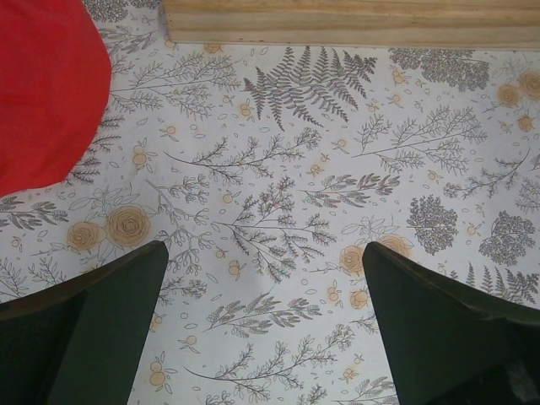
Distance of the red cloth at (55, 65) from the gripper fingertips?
27.7 centimeters
